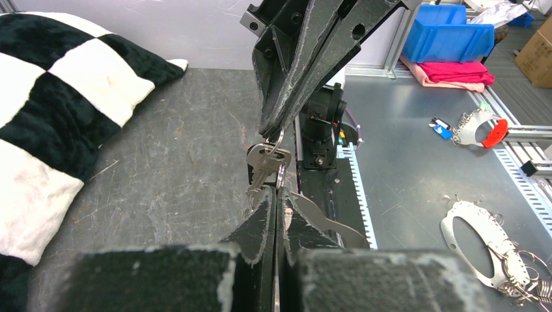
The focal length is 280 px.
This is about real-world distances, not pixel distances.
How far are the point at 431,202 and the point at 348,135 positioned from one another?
0.224m

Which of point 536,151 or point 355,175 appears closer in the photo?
point 355,175

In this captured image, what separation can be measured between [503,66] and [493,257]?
2.598 meters

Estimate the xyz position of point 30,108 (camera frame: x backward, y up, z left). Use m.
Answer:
(-0.446, 0.077, 0.401)

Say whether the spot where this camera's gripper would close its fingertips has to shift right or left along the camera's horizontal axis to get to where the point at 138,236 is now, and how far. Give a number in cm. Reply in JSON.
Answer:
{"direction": "left", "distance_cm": 23.8}

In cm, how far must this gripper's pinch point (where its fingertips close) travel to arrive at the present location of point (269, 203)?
2.9

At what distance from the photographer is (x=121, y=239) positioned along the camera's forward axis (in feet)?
1.542

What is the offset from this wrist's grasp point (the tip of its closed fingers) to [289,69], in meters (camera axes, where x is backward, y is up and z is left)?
(-0.020, 0.071, -0.007)

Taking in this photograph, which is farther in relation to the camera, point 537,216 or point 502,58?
point 502,58

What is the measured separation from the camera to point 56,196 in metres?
0.449

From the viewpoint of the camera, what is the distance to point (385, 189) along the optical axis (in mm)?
566

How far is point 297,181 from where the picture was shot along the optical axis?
0.571 m

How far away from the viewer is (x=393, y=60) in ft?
2.719

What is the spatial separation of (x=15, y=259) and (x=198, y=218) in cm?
24.7

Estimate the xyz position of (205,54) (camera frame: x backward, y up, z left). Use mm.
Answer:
(-814, 297, 218)

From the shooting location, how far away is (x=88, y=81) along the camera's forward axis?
52.4 centimetres

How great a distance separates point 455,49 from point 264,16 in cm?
82.2

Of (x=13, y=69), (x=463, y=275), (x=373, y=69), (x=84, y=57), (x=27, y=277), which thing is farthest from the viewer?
(x=373, y=69)

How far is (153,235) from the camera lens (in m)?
0.478

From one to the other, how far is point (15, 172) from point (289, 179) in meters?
0.437

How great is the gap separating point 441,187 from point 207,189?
0.474 meters

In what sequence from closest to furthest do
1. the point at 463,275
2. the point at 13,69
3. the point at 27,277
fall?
the point at 463,275 < the point at 27,277 < the point at 13,69

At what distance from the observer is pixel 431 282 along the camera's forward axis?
31 mm

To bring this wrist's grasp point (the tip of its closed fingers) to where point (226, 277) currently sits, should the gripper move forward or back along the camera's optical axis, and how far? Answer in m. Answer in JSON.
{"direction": "back", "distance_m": 0.117}

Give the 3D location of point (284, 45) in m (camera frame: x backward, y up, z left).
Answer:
(-0.181, 0.072, -0.003)

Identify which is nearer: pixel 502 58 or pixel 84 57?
pixel 84 57

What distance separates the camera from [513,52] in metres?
2.546
